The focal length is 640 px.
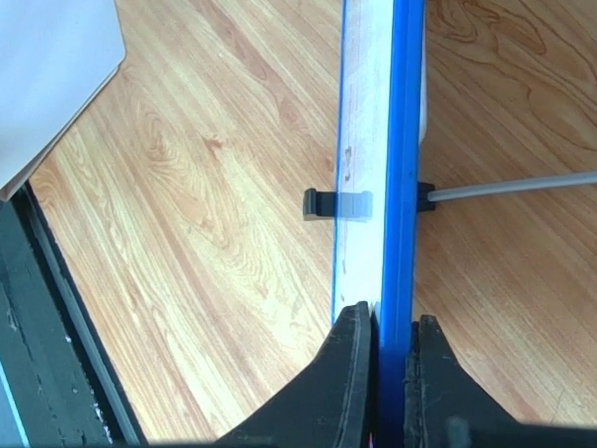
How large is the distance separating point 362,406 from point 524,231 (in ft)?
0.670

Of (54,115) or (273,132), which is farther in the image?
(54,115)

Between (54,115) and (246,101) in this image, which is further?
(54,115)

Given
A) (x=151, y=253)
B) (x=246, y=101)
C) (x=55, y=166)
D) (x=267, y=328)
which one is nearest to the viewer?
(x=267, y=328)

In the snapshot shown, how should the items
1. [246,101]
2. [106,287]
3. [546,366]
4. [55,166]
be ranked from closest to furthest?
[546,366] < [246,101] < [106,287] < [55,166]

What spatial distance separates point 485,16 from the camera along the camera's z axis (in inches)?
11.57

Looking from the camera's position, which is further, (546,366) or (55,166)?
(55,166)

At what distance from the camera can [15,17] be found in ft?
2.283

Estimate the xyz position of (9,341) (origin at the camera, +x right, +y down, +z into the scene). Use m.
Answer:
(-0.282, 0.118, 0.665)

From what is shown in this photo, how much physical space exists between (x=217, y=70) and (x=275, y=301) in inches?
6.51

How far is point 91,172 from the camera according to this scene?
1.864 feet

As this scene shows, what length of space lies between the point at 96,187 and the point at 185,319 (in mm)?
168

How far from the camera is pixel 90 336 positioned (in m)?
0.566

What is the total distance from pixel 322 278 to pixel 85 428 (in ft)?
0.985

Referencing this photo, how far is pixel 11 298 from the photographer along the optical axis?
0.670 m

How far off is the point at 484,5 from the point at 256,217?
18.7 centimetres

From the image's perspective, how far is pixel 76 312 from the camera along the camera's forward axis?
579mm

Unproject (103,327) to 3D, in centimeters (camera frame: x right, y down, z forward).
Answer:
(-15.6, 8.5, 54.0)

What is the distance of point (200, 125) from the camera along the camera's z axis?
17.93 inches

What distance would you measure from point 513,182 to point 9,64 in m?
0.592

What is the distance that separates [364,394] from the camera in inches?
3.73

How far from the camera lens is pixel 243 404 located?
15.94 inches

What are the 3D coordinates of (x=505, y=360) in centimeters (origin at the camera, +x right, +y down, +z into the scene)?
(9.3, 6.1, 27.4)
